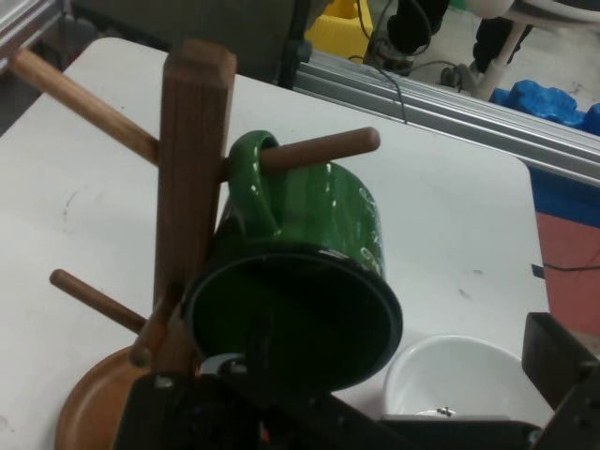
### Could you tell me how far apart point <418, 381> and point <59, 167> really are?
approx 0.408 m

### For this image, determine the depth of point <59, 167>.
That's 0.584 m.

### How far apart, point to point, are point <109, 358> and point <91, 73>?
0.412 m

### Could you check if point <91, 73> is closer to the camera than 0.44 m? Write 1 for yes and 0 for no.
0

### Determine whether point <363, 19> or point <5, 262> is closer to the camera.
Point <5, 262> is nearer.

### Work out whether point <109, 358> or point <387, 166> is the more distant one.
It would be point <387, 166>.

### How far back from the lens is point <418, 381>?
The camera is 0.447 m from point <418, 381>.

